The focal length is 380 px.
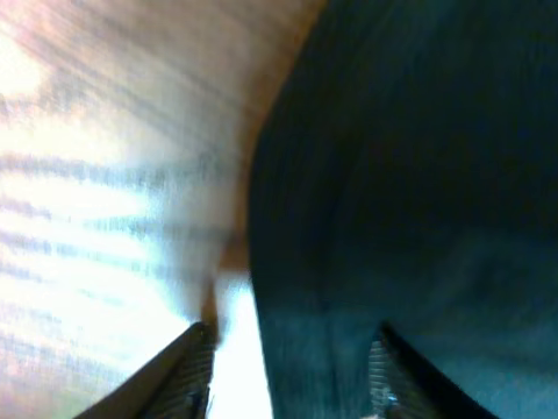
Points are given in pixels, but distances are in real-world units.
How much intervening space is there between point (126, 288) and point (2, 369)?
50 millimetres

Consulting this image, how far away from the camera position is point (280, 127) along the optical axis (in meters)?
0.073

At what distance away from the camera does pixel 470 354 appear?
0.312 feet

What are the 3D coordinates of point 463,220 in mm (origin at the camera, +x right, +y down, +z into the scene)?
(39, 2, 79)

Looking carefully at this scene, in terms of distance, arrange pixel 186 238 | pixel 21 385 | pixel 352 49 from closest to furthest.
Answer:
pixel 352 49
pixel 186 238
pixel 21 385

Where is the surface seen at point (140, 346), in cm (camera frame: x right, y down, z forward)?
(-3.7, 3.6, 10.1)

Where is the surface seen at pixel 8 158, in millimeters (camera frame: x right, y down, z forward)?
(-57, -11, 82)

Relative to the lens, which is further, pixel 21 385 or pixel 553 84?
pixel 21 385

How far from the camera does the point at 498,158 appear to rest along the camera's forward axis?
73mm

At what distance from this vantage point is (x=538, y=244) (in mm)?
81

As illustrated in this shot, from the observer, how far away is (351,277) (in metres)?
0.086

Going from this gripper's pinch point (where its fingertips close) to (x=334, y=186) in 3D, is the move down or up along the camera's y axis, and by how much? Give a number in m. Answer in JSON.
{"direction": "up", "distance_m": 0.039}

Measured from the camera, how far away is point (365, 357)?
97mm

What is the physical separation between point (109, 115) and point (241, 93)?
2.7 centimetres

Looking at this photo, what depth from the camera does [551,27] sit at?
62 millimetres

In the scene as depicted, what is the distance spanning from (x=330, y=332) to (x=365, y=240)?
1.06 inches

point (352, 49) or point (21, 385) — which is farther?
point (21, 385)

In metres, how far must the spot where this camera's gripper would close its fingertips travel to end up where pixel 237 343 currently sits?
0.014

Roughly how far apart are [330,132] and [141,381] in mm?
56

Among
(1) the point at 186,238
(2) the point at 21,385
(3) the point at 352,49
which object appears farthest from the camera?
(2) the point at 21,385

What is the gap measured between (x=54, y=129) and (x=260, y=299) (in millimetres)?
57

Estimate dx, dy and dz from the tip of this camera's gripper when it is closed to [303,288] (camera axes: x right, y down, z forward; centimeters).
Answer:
(0.3, -1.6, -0.7)

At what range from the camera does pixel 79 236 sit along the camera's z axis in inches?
3.47

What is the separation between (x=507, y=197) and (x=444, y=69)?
30 mm

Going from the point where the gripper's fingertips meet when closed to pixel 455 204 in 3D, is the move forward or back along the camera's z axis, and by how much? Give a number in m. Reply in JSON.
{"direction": "back", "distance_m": 0.018}

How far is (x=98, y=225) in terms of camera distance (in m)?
0.087
